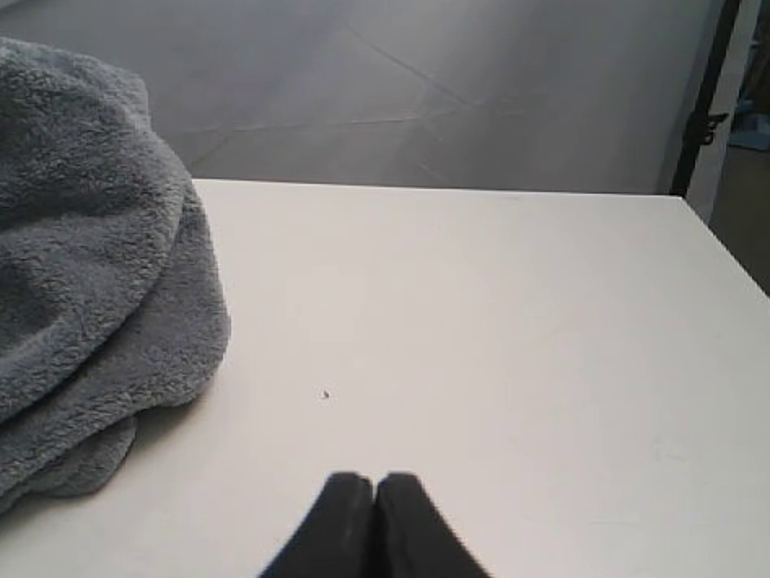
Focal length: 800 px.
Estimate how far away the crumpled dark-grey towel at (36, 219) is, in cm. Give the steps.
True size ≈ 19.4 cm
Edges: (36, 44), (36, 494)
Size in the image = 494 − 44 = 450 px
Depth = focal length × true size ÷ size in the image = 800 × 19.4 ÷ 450 = 34.5 cm
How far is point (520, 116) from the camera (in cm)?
110.2
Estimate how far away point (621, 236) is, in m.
0.591
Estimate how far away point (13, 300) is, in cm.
34.1
